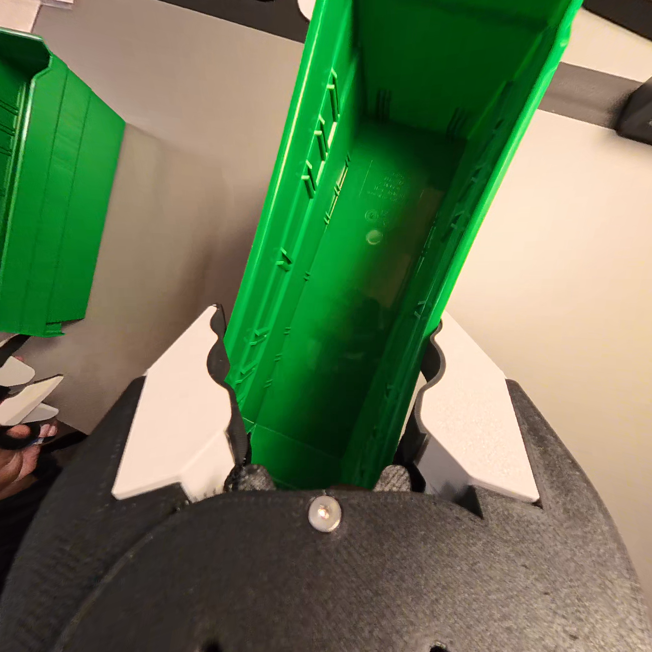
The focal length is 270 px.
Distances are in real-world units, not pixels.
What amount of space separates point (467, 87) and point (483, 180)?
8.7 cm

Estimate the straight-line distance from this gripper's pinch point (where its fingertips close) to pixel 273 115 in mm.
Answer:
294

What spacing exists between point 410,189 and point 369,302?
0.085 meters

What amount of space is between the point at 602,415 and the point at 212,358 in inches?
15.33

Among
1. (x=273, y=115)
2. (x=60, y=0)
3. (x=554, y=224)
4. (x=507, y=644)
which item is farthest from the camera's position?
(x=60, y=0)

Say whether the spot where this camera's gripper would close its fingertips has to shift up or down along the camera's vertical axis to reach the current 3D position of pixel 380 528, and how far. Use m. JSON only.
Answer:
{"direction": "down", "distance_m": 0.051}

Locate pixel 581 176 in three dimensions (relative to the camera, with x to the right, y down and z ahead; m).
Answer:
(0.260, -0.152, 0.278)

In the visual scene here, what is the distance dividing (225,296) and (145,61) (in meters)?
0.309

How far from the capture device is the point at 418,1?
5.14 inches

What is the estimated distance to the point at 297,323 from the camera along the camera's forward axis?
0.217 metres

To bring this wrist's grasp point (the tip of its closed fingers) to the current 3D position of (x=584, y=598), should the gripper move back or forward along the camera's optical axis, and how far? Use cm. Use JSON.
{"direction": "back", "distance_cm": 10.8}

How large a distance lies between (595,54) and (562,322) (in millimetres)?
266

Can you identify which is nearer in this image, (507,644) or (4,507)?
(507,644)

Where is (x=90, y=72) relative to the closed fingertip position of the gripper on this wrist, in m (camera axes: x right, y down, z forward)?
(-0.303, -0.313, 0.201)

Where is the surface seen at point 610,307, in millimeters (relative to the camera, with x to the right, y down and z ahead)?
(291, -19, 280)

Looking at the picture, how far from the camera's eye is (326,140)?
160 mm

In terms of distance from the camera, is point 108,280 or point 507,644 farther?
point 108,280

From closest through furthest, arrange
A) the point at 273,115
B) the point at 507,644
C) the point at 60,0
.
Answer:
the point at 507,644 → the point at 273,115 → the point at 60,0

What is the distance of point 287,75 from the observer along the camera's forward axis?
1.039 feet

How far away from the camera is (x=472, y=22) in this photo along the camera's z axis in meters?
0.130

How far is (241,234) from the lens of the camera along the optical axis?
1.104 ft

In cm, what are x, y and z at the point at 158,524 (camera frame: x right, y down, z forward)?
(-3.2, 3.8, 5.2)

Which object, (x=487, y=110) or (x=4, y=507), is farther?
(x=4, y=507)

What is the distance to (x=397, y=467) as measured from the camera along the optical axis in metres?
0.062

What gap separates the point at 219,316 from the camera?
12.0 centimetres

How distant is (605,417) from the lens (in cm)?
28.6
